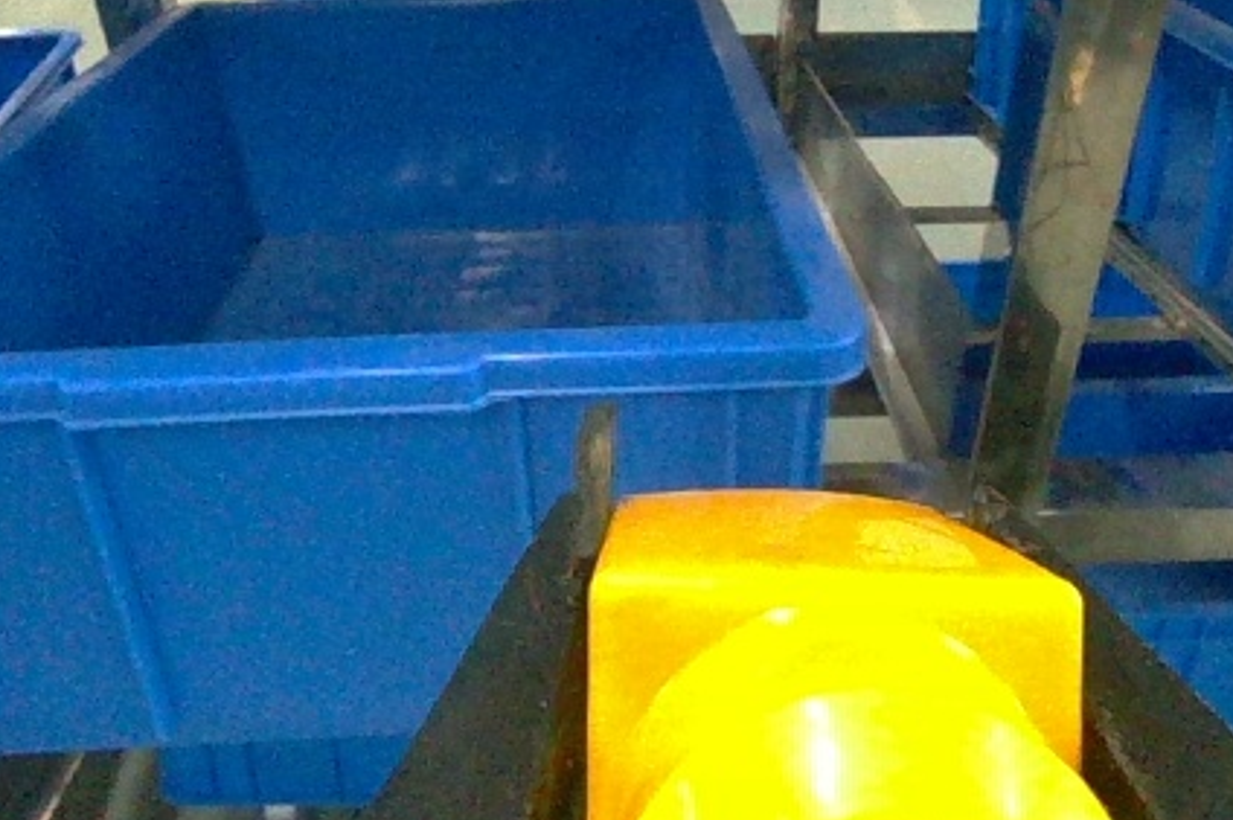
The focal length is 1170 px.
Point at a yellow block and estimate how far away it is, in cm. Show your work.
Pixel: (833, 693)
Opposite edges: (585, 721), (1080, 721)
Size in the image = 1080 − 585 = 495 px
Physical size ≈ 3.0 cm
Depth = focal length × physical size ÷ size in the image = 1170 × 3.0 ÷ 495 = 7.1 cm
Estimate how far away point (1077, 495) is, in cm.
57.0
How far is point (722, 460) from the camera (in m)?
0.370
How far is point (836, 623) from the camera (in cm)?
7.2
